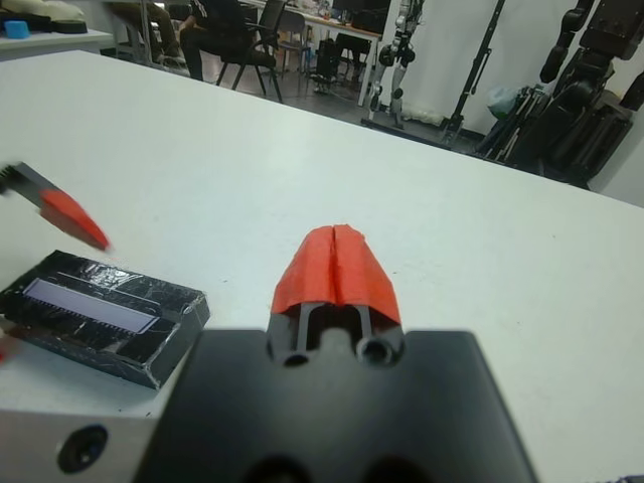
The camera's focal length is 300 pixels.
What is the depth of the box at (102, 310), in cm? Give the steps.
True size: about 6.2 cm
Opposite edges: (83, 364), (118, 267)
Size in the image = sqrt((118 - 83)^2 + (364 - 267)^2) = 103 px
Distance from the camera = focal length * true size / size in the image = 300 * 6.2 / 103 = 18.1 cm
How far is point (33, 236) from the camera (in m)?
0.24
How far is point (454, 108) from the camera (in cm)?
316.1
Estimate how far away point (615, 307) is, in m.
0.31
